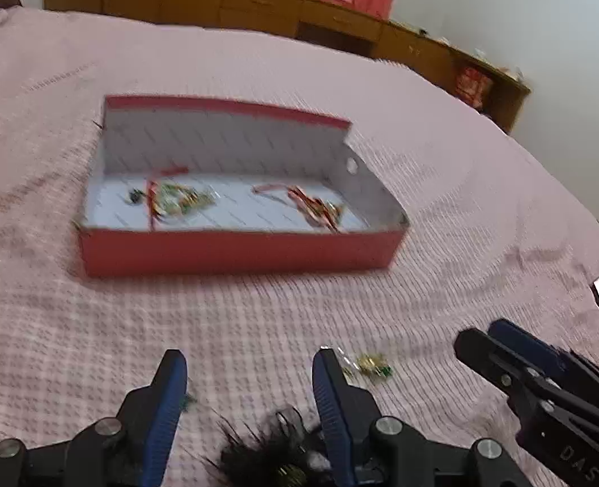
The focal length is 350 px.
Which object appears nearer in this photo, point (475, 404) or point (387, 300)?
point (475, 404)

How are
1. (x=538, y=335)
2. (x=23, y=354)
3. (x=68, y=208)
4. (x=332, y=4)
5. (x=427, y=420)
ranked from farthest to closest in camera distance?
1. (x=332, y=4)
2. (x=538, y=335)
3. (x=68, y=208)
4. (x=427, y=420)
5. (x=23, y=354)

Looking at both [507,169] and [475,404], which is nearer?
[475,404]

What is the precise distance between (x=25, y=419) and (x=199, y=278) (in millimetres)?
157

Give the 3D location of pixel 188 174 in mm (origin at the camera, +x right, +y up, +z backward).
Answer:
(-119, 77, -362)

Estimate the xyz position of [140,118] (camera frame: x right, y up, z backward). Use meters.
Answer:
(-0.152, 0.128, -0.305)

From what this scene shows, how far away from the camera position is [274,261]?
0.861ft

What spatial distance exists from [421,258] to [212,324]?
23.6cm

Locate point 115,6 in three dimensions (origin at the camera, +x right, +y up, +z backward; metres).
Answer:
(-1.034, 1.495, -1.542)

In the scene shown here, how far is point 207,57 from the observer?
749mm

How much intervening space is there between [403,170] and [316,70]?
0.530 meters

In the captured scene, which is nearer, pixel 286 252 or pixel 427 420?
pixel 427 420

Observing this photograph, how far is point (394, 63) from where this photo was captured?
146.2 cm

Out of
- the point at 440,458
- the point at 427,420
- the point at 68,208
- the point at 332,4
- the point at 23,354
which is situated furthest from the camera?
the point at 332,4

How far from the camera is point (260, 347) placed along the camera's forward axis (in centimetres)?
21.4

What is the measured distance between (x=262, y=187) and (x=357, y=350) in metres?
0.208

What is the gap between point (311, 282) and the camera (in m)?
0.273

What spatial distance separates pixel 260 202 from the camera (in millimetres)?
351

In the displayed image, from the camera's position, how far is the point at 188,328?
0.210 m

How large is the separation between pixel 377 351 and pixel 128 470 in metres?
0.211

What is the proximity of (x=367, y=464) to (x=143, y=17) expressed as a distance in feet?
7.700

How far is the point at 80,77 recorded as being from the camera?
52.0cm

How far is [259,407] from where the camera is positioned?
0.597 ft
